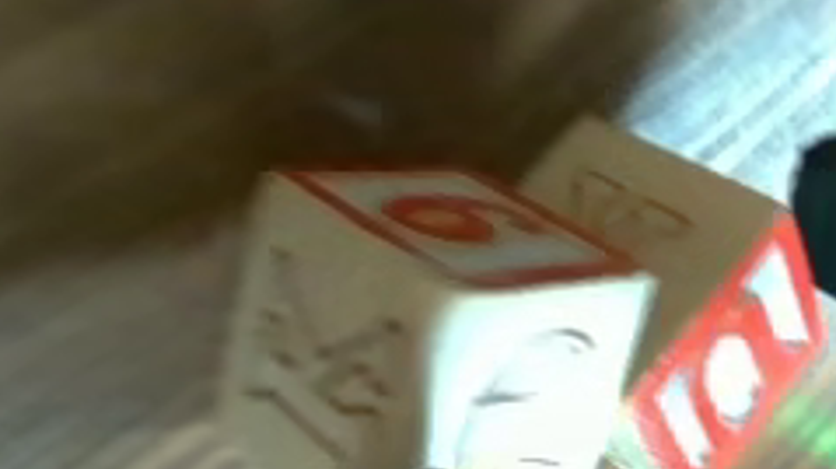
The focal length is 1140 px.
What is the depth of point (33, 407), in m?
0.106
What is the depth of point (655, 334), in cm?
12.1
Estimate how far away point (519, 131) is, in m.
0.137
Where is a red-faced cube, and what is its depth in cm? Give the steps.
Pixel: (736, 323)
Opposite edges: (637, 142), (739, 452)
Apparent size = sqrt((739 - 637)^2 + (452 - 142)^2) = 326 px
True size ≈ 3.9 cm
Distance = focal length * true size / apparent size = 1140 * 3.9 / 326 = 13.6 cm
